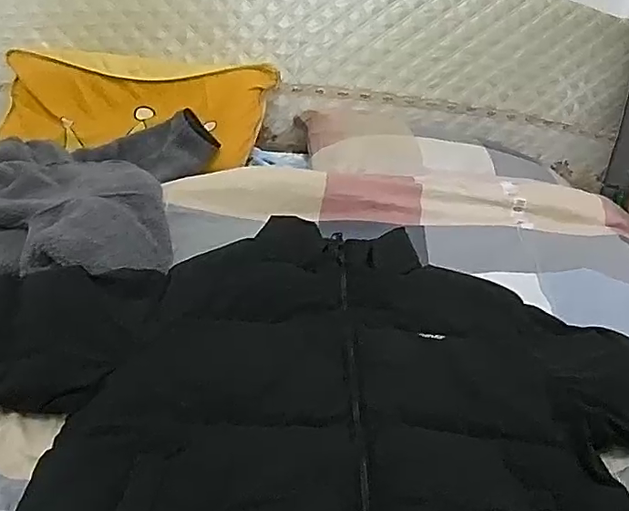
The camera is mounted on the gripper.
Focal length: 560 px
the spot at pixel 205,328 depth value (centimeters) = 59
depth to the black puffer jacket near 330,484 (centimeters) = 41
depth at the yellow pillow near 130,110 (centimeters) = 116
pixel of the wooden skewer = wooden skewer not found
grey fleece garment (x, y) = 2,219
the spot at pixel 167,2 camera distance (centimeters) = 120
